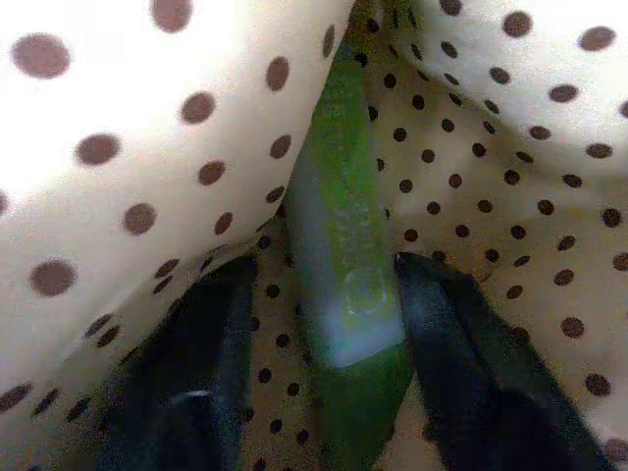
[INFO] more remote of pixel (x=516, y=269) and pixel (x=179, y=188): pixel (x=516, y=269)
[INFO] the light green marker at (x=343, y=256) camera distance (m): 0.09
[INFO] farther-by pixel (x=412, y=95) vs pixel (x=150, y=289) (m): 0.04
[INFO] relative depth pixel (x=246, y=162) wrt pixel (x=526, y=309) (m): -0.03
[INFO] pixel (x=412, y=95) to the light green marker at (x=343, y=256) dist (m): 0.05
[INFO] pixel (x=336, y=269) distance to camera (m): 0.09
